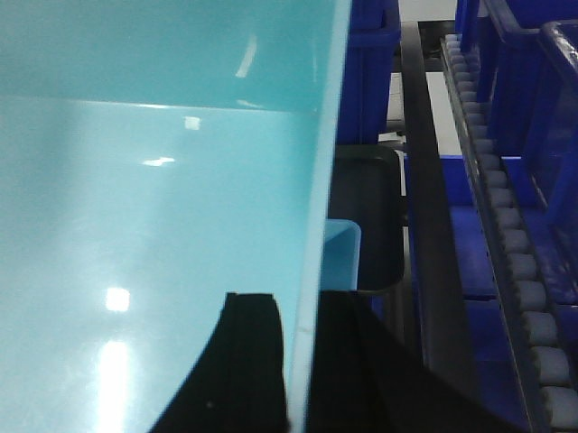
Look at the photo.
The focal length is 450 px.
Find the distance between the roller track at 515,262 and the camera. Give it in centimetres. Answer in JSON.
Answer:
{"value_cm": 46.3}
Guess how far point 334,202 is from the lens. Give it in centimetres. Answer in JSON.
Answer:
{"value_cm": 58.4}
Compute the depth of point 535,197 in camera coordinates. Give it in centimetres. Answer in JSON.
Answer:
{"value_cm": 52.2}
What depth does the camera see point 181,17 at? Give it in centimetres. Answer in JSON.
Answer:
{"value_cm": 22.2}
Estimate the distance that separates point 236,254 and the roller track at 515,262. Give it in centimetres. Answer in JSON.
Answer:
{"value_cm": 36.2}
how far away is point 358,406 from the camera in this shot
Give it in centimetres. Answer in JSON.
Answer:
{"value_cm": 7.6}
